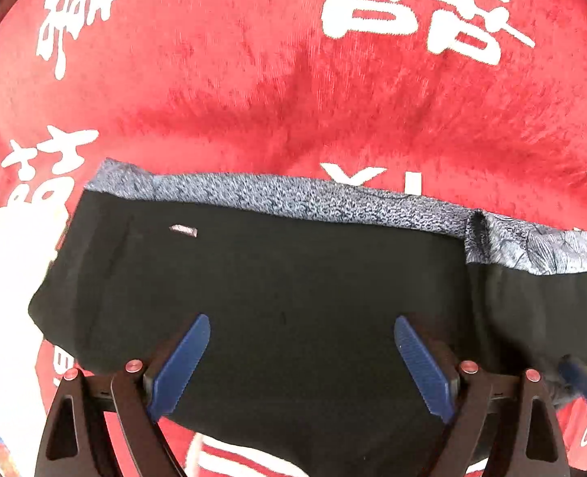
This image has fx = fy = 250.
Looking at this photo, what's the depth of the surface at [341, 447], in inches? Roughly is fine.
4 in

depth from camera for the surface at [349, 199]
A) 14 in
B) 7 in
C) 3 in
B)

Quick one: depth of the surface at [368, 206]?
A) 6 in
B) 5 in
A)

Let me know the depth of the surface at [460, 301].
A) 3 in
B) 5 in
B)

